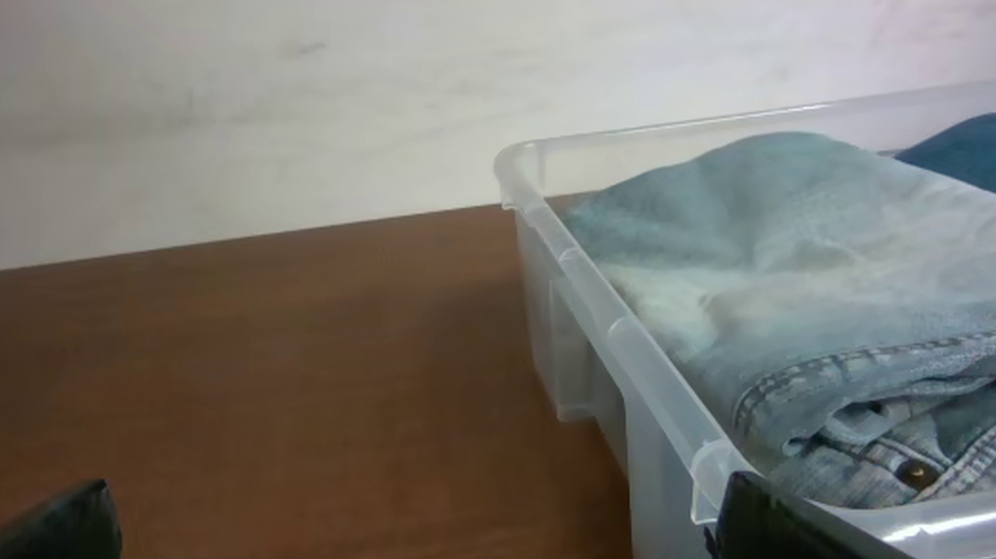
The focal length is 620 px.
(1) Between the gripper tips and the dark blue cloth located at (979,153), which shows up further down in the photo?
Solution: the gripper tips
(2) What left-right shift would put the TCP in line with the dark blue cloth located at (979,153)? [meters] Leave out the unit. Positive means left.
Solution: -0.309
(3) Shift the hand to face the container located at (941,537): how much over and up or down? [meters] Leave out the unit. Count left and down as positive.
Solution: (-0.104, 0.026)
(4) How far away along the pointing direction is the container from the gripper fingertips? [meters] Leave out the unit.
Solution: 0.018
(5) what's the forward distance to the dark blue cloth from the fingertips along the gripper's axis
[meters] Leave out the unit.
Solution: 0.270
